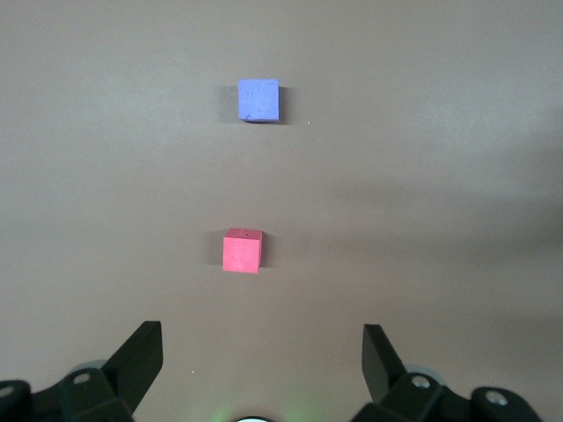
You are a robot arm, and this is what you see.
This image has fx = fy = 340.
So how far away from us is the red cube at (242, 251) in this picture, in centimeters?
around 57.2 cm

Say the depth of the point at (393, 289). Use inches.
around 25.3 in

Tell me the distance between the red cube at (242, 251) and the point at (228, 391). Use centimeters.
around 32.4 cm

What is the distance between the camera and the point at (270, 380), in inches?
around 26.9 in

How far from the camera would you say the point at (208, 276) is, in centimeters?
around 64.1 cm

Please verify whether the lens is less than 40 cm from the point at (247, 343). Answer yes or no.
no

